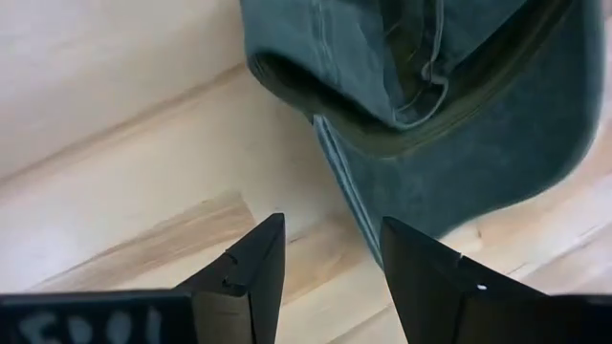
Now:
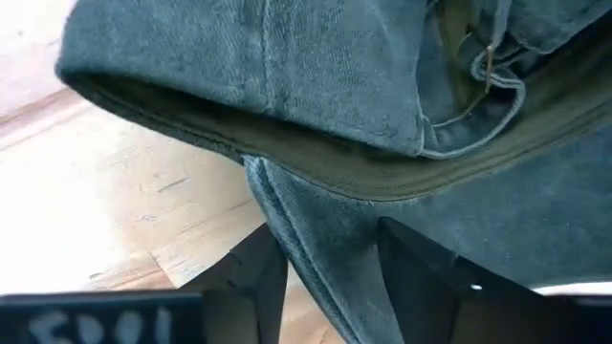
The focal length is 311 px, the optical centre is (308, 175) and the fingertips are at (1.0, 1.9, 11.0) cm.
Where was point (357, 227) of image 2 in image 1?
[367, 172]
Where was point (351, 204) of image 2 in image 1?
[362, 156]
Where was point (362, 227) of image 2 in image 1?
[367, 171]
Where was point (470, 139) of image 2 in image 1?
[418, 117]
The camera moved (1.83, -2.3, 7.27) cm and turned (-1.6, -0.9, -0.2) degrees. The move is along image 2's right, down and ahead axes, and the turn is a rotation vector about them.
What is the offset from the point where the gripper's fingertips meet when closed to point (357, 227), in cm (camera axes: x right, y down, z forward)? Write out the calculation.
In image 1: (367, 172)
Lens distortion: small
With the camera's turn undone = (367, 172) rotated by (1.6, 0.9, 0.2) degrees = (372, 164)
Shift in y = 164 - 227 = -63 px
Pixels from centre = 164 - 175 = -11 px
Depth = (focal length * move down - pixels from centre * move ahead) / shift = (311 * (-2.3) - (-11) * 7.27) / (-63) = (-715.3 - (-79.97)) / (-63) = -635.33 / (-63) = 10.1 cm
Right of the camera = (x - centre x) * depth / focal length = (357 - 308) * 10.1 / 311 = 1.6 cm
Down from the camera = (y - centre y) * depth / focal length = (227 - 175) * 10.1 / 311 = 1.7 cm
From the fingertips = (right, down, depth) - fingertips = (1.6, 1.7, 10.1) - (1.0, 1.9, 11.0) = (0.6, -0.2, -0.9) cm
Between the fingers? yes
